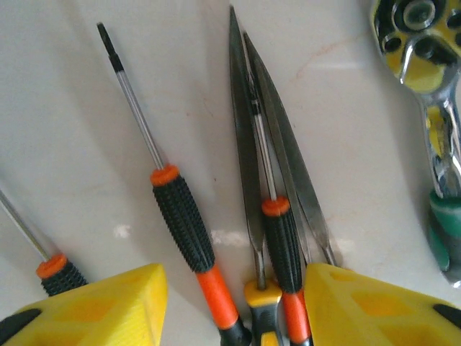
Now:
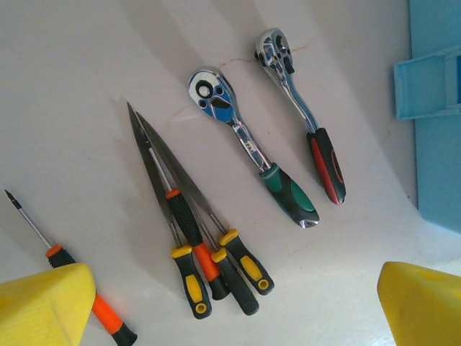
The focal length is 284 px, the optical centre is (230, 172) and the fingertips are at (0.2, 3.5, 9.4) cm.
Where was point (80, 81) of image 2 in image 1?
out of view
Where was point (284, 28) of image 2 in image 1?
out of view
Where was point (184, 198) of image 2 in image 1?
[294, 218]
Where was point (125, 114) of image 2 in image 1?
[221, 32]
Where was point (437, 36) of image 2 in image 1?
out of view
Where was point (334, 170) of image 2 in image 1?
out of view
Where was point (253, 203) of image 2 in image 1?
[391, 237]
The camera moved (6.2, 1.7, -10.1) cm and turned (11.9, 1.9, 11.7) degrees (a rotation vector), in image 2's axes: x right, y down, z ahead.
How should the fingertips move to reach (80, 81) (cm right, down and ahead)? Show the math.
Match in image 1: out of view, so can't triangulate
Depth: about 19.6 cm
Right of the camera = (x - centre x) * depth / focal length = (80 - 230) * 19.6 / 284 = -10.4 cm
Down from the camera = (y - centre y) * depth / focal length = (81 - 172) * 19.6 / 284 = -6.3 cm
From the fingertips = (right, down, depth) - fingertips = (-10.4, -6.3, 19.6) - (0.2, 3.5, 9.4) = (-10.6, -9.8, 10.2) cm
Between the fingers? no
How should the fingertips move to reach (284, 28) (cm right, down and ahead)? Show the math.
Match in image 1: out of view, so can't triangulate
Depth: about 22.0 cm
Right of the camera = (x - centre x) * depth / focal length = (284 - 230) * 22.0 / 284 = 4.2 cm
Down from the camera = (y - centre y) * depth / focal length = (28 - 172) * 22.0 / 284 = -11.2 cm
From the fingertips = (right, down, depth) - fingertips = (4.2, -11.2, 22.0) - (0.2, 3.5, 9.4) = (4.0, -14.7, 12.6) cm
Between the fingers? no
